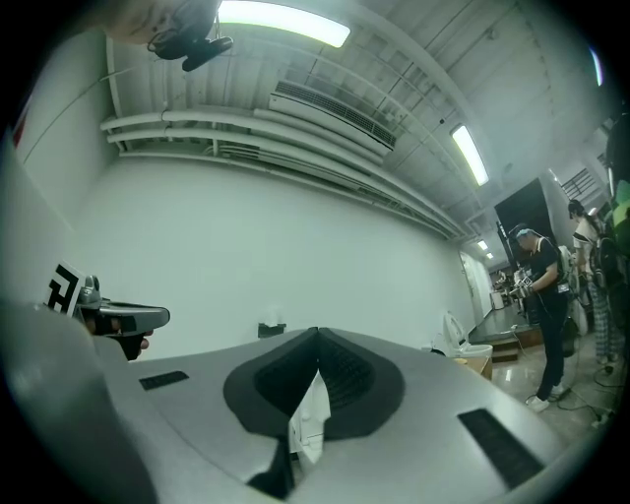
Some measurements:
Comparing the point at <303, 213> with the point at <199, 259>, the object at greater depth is the point at <303, 213>.
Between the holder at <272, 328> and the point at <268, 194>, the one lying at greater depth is the point at <268, 194>.
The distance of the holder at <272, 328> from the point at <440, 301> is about 2.56 m.
